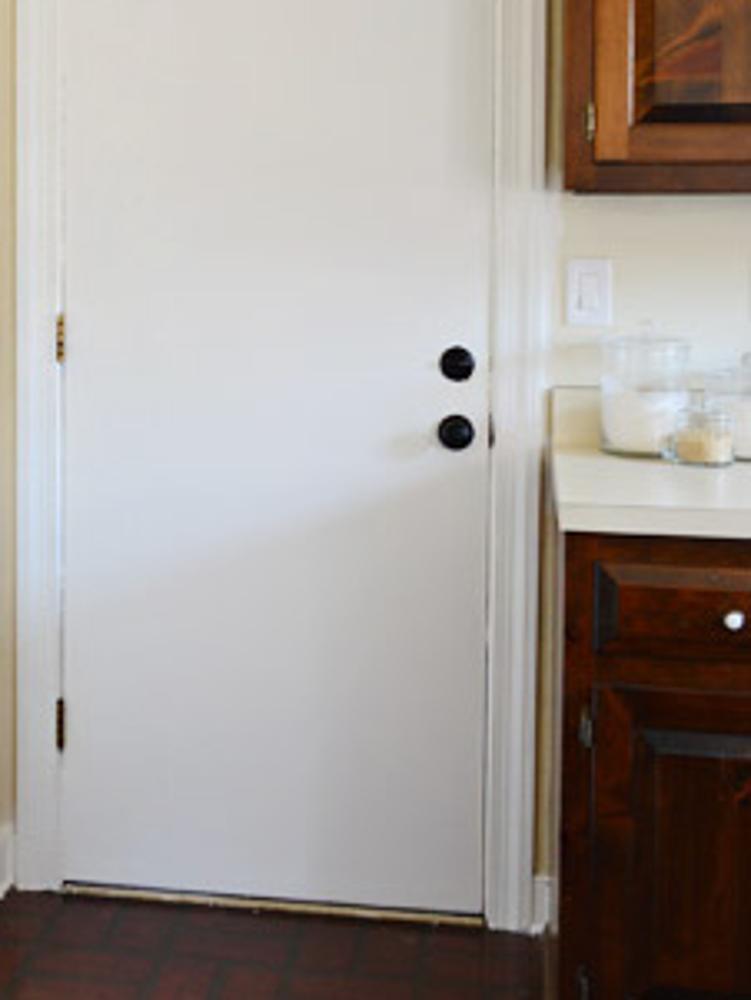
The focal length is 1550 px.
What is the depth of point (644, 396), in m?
2.716
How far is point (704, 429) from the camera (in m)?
2.574
